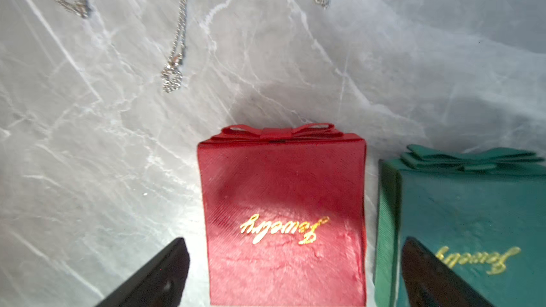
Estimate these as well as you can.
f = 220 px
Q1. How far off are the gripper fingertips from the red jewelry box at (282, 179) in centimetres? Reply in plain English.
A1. It's 2.9 centimeters.

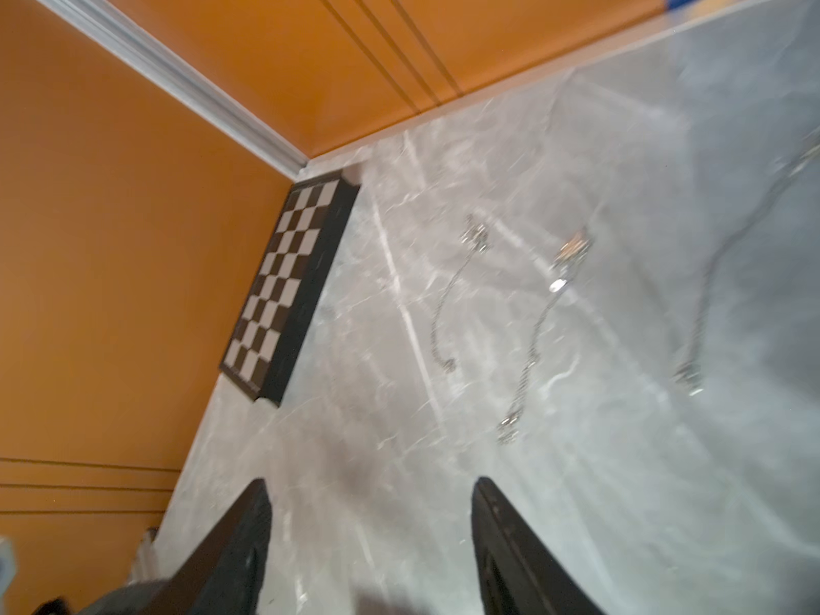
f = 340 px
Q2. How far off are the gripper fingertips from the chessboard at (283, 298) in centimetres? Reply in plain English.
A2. It's 40.3 centimeters.

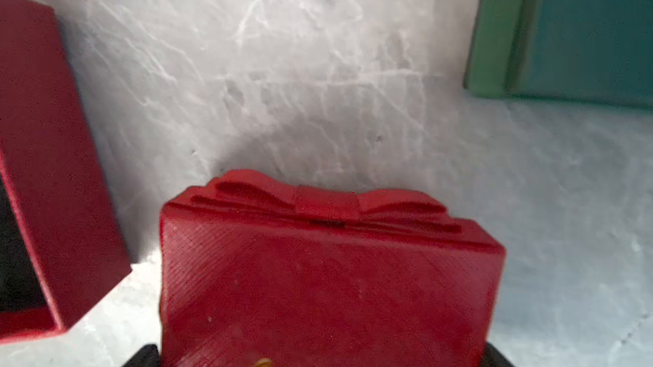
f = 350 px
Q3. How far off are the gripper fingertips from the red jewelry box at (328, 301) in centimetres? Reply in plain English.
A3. It's 2.1 centimeters.

